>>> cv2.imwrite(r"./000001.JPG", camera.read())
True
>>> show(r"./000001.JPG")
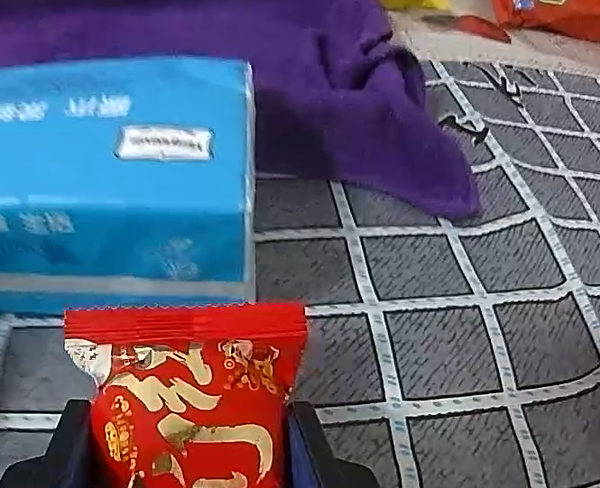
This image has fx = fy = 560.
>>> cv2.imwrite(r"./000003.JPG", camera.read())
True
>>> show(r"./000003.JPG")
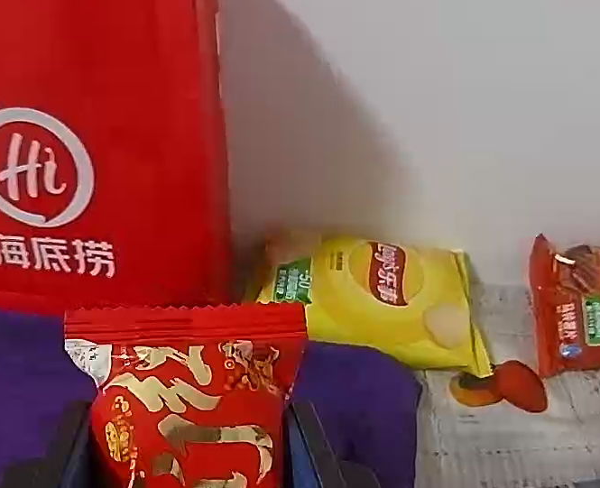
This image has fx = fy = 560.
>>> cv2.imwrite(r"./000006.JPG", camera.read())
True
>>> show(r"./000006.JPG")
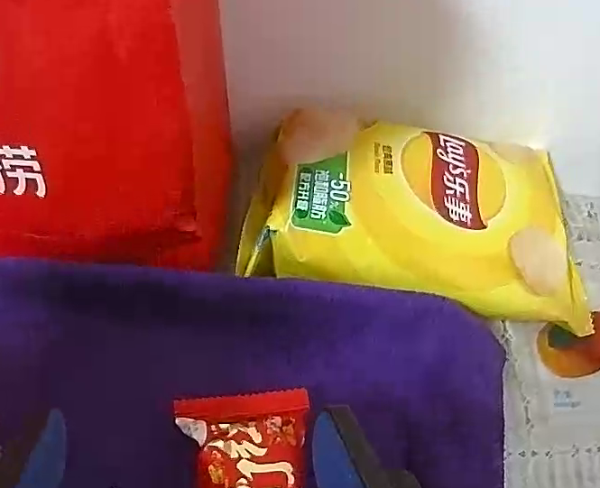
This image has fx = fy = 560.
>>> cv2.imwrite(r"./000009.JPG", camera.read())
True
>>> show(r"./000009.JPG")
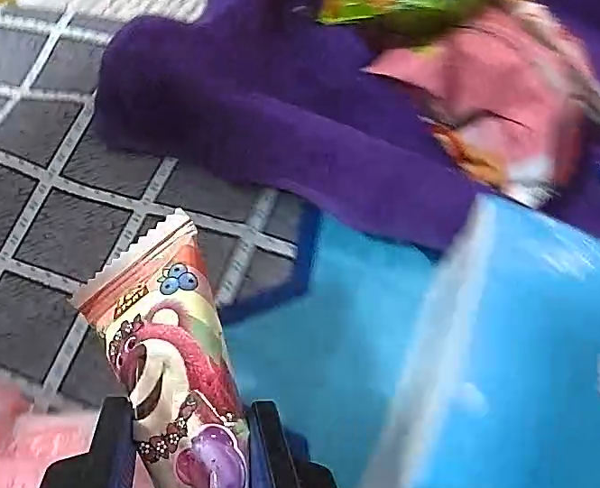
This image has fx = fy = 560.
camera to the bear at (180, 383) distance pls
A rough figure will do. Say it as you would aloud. Eleven centimetres.
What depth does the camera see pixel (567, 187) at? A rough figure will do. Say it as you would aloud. Twenty-two centimetres.
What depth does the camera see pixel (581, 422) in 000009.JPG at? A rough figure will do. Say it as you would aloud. Eleven centimetres.
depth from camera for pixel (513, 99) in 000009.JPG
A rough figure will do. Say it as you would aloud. Seventeen centimetres.
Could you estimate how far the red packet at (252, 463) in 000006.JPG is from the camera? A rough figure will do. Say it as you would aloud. Twenty centimetres.
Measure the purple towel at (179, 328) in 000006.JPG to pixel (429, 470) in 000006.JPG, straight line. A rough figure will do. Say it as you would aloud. Thirteen centimetres.
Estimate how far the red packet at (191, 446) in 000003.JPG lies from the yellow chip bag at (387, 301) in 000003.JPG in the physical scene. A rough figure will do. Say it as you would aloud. Thirty-two centimetres.
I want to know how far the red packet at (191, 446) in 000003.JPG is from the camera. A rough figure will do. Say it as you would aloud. Ten centimetres.
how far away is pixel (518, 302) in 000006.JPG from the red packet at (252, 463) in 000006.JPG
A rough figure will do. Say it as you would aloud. Fifteen centimetres.
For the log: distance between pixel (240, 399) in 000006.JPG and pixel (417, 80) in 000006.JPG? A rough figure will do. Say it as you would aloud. Twenty centimetres.
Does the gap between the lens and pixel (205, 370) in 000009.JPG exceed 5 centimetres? Yes.
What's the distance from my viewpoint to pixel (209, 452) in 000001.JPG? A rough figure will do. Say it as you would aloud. Ten centimetres.
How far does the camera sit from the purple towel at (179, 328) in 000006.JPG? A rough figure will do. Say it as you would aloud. Twenty-five centimetres.
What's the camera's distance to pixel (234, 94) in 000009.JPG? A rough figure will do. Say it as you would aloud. Eighteen centimetres.
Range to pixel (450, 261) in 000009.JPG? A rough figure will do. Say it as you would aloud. Seventeen centimetres.
